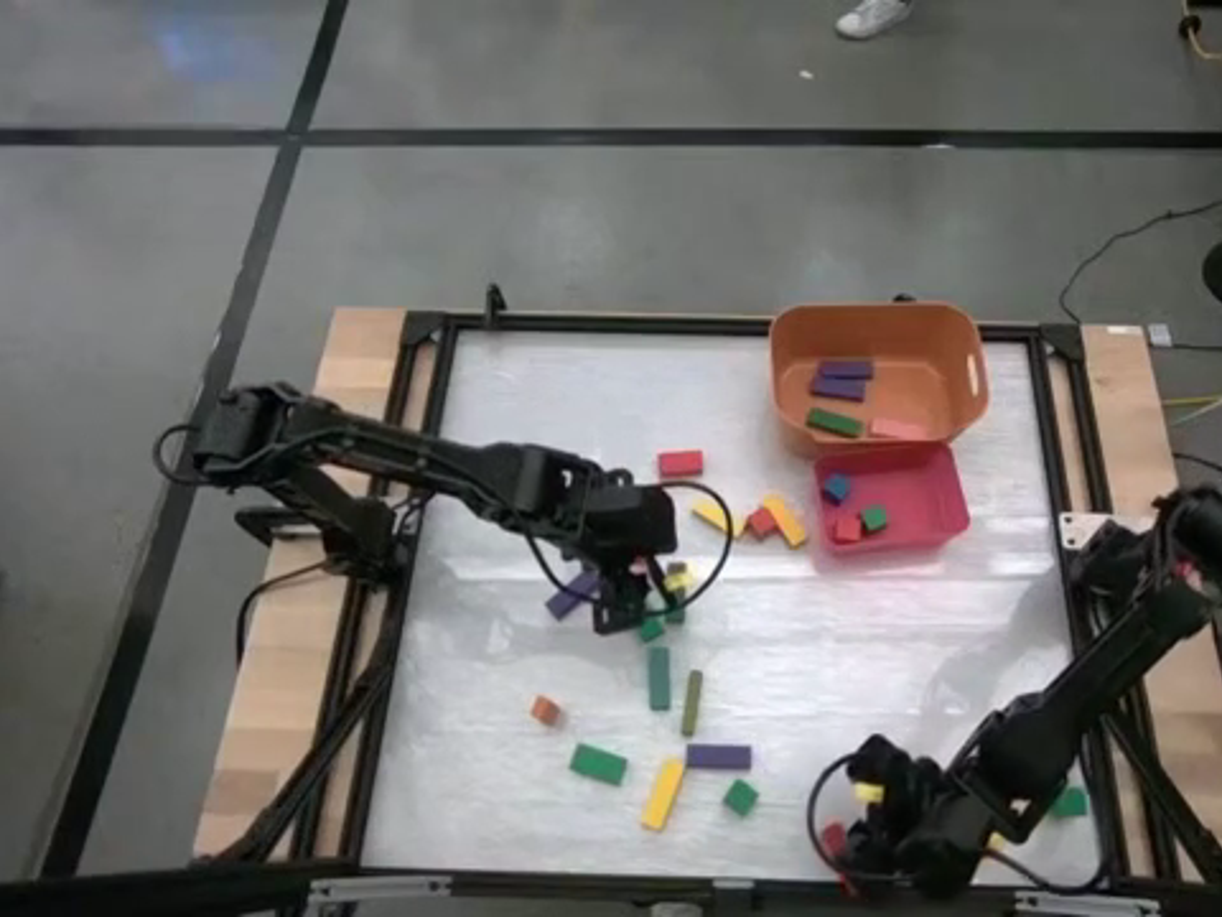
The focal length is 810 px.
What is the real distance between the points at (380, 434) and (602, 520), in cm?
20.4
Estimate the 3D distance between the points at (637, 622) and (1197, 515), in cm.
51.8
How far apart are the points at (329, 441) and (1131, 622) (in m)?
0.664
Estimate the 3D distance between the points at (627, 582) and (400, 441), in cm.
28.1
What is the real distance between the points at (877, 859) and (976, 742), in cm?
15.5
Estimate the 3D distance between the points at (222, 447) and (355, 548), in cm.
24.7
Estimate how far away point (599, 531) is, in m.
0.752
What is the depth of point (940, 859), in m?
0.663
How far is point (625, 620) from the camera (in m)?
0.824
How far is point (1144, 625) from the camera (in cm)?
64.3
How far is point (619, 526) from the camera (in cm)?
74.3
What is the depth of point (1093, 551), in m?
0.939
